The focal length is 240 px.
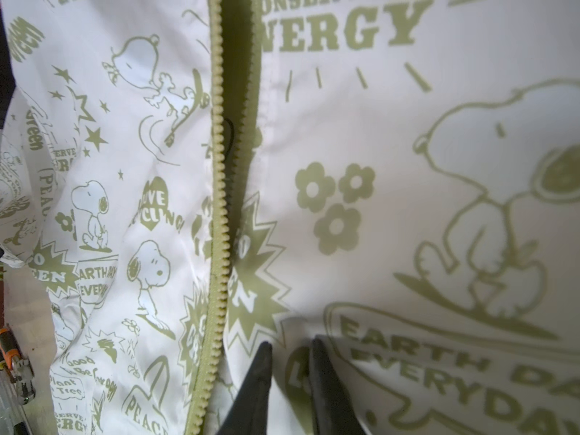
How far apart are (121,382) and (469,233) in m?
0.211

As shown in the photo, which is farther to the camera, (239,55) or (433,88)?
(239,55)

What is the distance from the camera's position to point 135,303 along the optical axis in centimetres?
14.6

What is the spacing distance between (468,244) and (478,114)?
0.031 m

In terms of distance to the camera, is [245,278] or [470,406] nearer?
[470,406]

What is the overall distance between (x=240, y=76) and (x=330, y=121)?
0.135ft

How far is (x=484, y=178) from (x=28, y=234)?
39.5 cm

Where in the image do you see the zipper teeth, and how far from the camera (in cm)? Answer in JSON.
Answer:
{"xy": [219, 188], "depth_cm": 9.5}

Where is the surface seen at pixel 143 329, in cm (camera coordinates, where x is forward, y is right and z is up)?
(14.6, -8.8, -6.2)

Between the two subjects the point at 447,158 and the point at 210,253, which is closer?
the point at 447,158

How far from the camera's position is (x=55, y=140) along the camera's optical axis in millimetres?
187

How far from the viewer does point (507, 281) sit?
0.198 ft

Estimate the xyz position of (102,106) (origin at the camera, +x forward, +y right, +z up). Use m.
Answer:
(0.149, -0.115, 0.064)

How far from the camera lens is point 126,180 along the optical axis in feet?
0.505

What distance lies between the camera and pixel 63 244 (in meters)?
0.198

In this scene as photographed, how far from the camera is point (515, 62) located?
0.058 meters

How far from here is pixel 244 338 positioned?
9.6 centimetres

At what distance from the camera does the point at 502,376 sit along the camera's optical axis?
2.42 inches
